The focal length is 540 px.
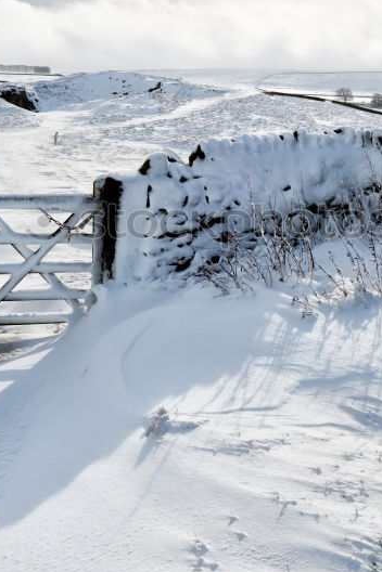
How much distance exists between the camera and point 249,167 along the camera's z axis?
6.43 metres

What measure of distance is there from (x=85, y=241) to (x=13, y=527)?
319 cm

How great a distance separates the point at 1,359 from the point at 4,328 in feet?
3.38

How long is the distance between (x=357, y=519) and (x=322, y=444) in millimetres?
584

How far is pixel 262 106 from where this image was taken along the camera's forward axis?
2559 centimetres

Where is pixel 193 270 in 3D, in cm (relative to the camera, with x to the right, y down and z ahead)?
(3, -19, 589)

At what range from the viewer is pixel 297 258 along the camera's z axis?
18.9 feet

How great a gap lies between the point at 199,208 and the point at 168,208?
415 mm

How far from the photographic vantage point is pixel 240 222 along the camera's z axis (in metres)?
6.30

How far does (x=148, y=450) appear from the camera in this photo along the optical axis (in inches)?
128

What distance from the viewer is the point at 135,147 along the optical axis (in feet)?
64.0

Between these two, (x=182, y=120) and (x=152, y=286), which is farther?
(x=182, y=120)

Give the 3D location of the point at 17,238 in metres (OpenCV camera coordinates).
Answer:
(-1.72, -0.49, 5.46)

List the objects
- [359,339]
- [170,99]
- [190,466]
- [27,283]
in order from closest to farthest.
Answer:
[190,466] < [359,339] < [27,283] < [170,99]

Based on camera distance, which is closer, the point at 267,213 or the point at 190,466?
the point at 190,466

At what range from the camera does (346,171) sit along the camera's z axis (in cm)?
729

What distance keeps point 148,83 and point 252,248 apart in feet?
110

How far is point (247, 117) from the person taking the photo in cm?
2312

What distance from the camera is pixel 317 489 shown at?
2740mm

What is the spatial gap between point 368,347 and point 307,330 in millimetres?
484

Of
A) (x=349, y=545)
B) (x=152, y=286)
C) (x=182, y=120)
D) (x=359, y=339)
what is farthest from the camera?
(x=182, y=120)

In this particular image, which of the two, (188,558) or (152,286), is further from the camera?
(152,286)

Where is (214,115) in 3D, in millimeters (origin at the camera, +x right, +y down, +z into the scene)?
(1094, -8043, 24599)
